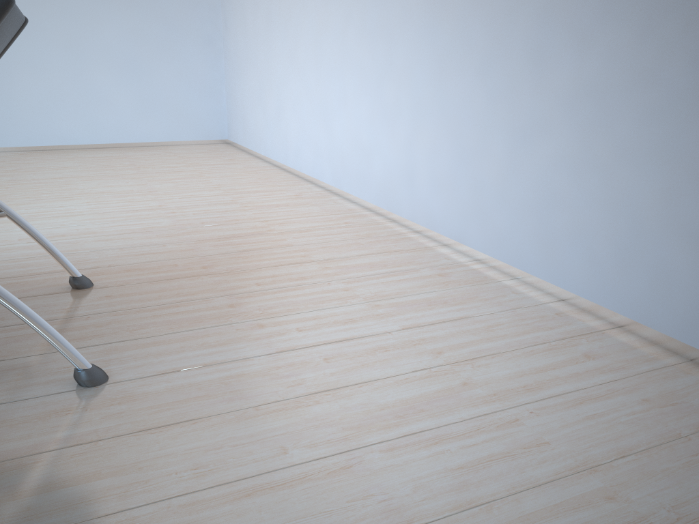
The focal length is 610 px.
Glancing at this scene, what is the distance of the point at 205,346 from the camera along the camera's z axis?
1.75 m

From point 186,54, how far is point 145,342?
4856 mm

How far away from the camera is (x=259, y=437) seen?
1323 millimetres

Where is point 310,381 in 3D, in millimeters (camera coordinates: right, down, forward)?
(-100, 308, 1565)

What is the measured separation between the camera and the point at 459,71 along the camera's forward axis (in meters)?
2.53

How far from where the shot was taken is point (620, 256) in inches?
74.1

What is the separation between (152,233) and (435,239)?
135 cm

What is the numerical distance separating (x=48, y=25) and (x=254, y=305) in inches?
184

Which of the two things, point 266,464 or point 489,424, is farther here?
point 489,424

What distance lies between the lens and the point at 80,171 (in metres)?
4.57

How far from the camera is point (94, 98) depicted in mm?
5716

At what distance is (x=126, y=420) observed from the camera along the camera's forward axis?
4.53 feet

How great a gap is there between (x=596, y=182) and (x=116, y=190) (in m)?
3.04

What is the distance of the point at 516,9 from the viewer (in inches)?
85.8

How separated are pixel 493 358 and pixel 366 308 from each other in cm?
50

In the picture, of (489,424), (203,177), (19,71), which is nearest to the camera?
(489,424)

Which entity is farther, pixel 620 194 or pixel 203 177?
pixel 203 177

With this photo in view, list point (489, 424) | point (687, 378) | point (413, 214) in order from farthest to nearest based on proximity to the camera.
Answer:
point (413, 214)
point (687, 378)
point (489, 424)

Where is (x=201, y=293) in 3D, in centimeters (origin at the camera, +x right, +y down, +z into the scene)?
(-53, 11, 216)

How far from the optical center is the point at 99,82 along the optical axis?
18.7ft

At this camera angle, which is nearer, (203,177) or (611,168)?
(611,168)

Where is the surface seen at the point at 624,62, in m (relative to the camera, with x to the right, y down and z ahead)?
(0.81, -0.59, 1.79)

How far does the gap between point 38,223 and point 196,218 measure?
0.78 metres
